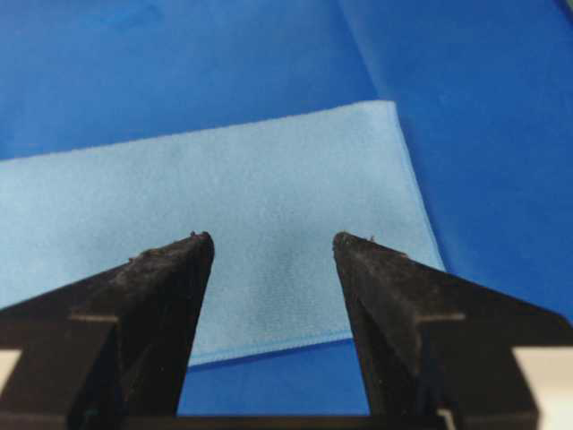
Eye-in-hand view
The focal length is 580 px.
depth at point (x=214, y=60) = 41 cm
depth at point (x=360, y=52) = 41 cm
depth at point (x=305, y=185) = 35 cm
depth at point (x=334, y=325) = 31 cm
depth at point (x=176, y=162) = 36 cm
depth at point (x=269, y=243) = 33 cm
